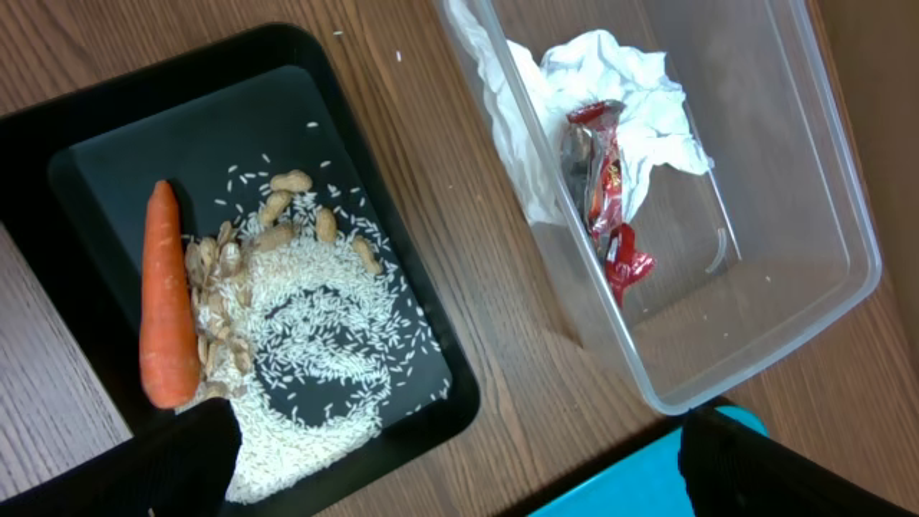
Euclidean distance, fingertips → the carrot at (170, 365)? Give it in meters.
About 0.243 m

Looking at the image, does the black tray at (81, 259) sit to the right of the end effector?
No

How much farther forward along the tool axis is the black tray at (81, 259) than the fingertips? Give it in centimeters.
About 17.5 cm

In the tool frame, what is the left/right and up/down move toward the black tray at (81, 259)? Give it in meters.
Left 0.226 m, down 0.048 m

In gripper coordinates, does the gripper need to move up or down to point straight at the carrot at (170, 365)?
Down

